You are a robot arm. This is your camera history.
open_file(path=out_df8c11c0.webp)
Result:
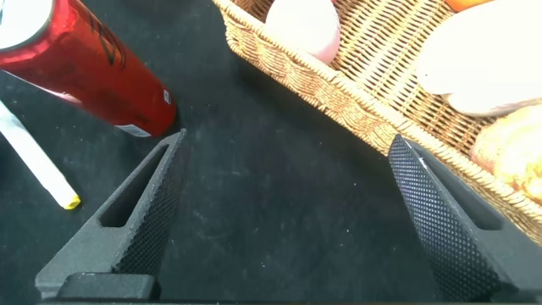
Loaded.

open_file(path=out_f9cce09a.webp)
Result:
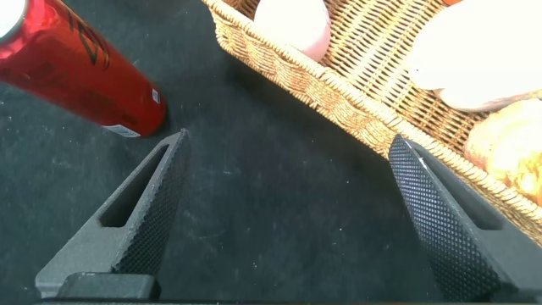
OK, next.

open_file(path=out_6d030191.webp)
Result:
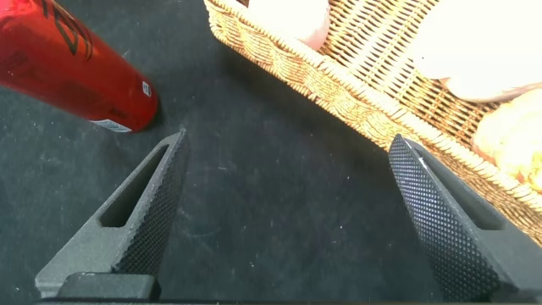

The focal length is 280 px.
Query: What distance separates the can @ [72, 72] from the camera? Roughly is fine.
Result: 6 inches
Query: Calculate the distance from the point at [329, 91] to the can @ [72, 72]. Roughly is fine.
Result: 6 inches
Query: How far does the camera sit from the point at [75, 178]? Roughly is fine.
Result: 10 inches
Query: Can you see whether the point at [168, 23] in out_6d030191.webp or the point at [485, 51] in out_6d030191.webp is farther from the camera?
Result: The point at [168, 23] in out_6d030191.webp
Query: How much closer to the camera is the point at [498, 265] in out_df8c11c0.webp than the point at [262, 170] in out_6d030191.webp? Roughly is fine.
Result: 6 inches
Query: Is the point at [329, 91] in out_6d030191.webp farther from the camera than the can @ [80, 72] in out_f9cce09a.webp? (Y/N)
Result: Y
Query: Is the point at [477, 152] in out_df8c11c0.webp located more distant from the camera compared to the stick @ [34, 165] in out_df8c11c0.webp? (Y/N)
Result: N
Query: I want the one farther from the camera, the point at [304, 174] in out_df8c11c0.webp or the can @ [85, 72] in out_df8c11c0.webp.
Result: The point at [304, 174] in out_df8c11c0.webp
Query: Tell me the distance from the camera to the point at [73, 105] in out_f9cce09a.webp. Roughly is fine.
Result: 7 inches
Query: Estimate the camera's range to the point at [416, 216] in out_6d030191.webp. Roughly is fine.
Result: 4 inches
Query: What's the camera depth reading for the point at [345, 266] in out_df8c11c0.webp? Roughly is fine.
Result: 9 inches
